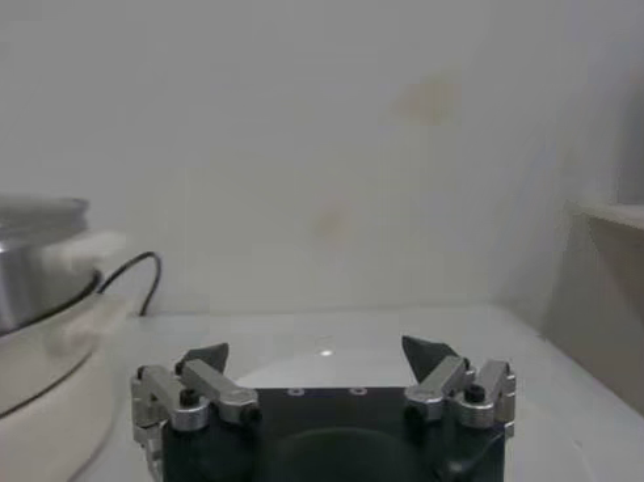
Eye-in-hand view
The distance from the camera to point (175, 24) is 609 mm.
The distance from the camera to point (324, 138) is 663 mm.
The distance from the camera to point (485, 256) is 727 mm.
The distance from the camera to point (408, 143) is 676 mm.
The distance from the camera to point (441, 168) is 689 mm.
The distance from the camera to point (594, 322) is 770 mm.
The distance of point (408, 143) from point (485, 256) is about 228 mm.
